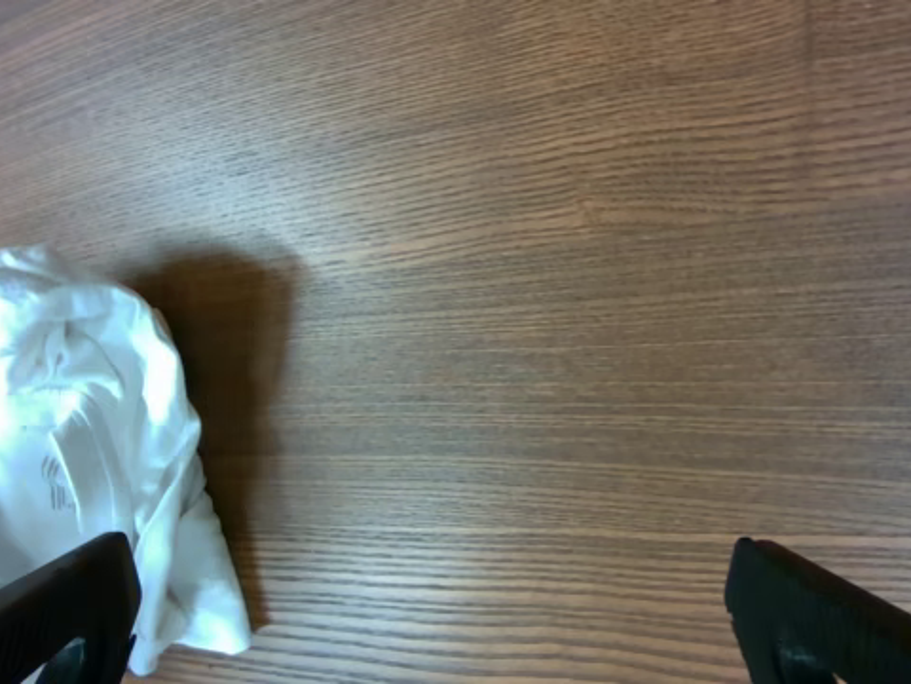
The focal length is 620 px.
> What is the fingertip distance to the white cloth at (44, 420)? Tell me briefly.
About 214 millimeters from the white cloth at (44, 420).
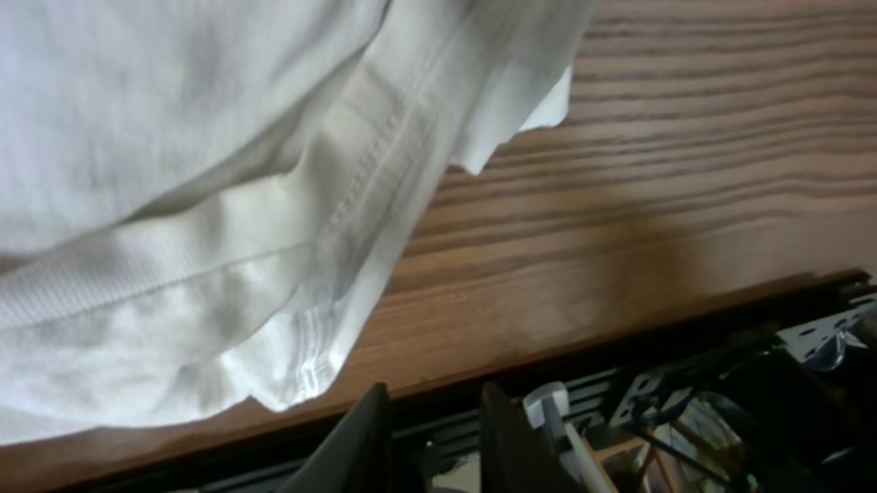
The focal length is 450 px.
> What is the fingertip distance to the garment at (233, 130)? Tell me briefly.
About 84 millimeters from the garment at (233, 130).
